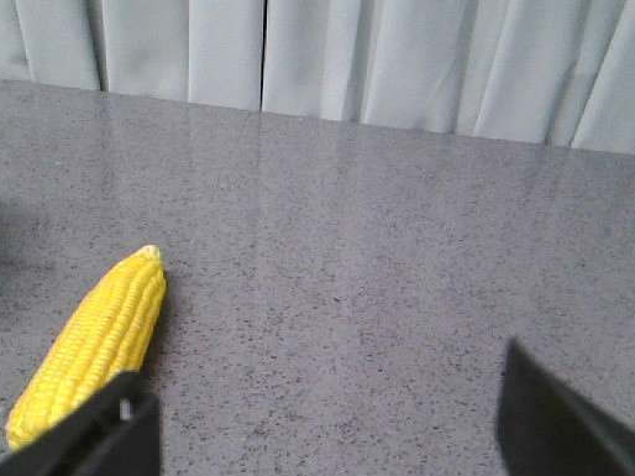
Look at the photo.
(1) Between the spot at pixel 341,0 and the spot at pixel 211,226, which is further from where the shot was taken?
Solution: the spot at pixel 341,0
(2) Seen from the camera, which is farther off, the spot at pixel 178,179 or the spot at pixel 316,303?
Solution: the spot at pixel 178,179
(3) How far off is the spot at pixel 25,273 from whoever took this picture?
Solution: about 0.450 m
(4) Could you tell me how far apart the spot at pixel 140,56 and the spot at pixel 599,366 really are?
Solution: about 0.602 m
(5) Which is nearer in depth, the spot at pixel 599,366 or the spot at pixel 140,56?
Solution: the spot at pixel 599,366
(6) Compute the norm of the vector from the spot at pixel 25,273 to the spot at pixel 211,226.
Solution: about 0.151 m
